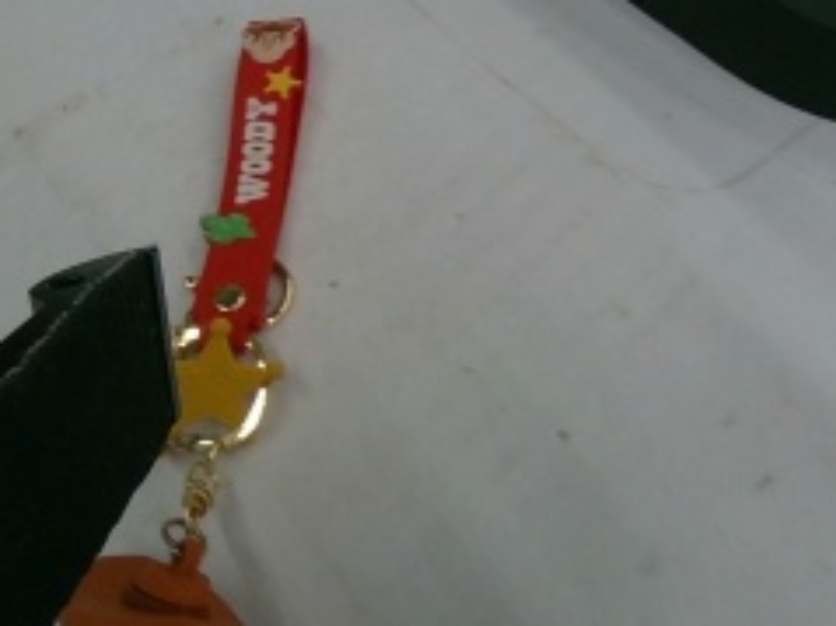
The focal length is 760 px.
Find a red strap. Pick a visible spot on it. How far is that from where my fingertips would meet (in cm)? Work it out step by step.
Where the fingertips would meet: pixel (510, 288), depth ≈ 11.2 cm
Red strap: pixel (243, 229), depth ≈ 19.6 cm
Ahead = object depth - fingertip depth = 19.6 - 11.2 = 8.4 cm
Right of the fingertips ≈ -6.2 cm
Down from the fingertips ≈ -1.0 cm
Distance = √(ahead² + right² + down²) = √(8.4² + (-6.2)² + (-1.0)²) = 10.5 cm
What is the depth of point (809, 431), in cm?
17.1
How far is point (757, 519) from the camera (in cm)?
16.1
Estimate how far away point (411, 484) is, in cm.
16.7
